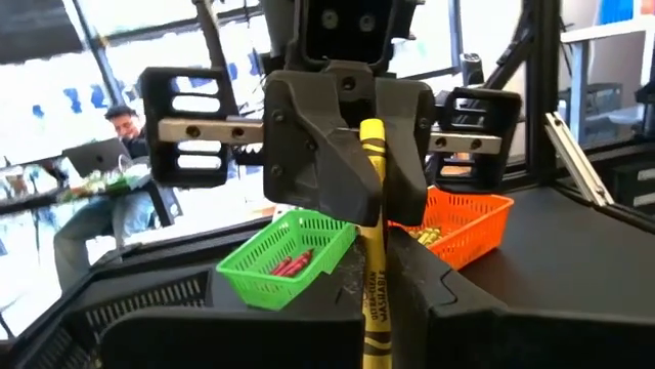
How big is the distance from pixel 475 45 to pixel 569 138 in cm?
289.7

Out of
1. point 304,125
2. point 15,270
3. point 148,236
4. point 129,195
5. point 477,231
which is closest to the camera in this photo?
point 304,125

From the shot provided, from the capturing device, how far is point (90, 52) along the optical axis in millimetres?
2716

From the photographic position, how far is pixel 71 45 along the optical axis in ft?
8.786

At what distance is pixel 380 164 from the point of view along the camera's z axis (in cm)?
10.5

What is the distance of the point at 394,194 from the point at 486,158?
9.5 cm

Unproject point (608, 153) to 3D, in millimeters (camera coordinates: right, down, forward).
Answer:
(461, -57, 543)

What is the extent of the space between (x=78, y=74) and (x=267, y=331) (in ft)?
11.713

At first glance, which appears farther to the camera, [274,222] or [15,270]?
[15,270]

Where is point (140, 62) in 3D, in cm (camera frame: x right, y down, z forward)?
(-162.3, -107.1, 280.7)

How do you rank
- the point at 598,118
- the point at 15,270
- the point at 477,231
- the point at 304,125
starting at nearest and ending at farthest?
the point at 304,125 < the point at 477,231 < the point at 598,118 < the point at 15,270

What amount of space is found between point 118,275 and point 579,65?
274.7cm

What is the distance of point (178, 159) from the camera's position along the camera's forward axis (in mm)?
162

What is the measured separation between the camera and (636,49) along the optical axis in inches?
97.67

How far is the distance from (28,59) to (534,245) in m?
3.691

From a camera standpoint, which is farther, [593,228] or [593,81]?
[593,81]

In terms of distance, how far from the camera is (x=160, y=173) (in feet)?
0.505

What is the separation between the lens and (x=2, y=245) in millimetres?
2825

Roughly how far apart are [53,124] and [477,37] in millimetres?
3749

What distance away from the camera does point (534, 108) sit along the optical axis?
0.490m

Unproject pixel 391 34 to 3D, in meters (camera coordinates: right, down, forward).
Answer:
(0.030, -0.076, 0.165)

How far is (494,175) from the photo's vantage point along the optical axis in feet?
0.577

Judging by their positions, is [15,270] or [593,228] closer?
[593,228]
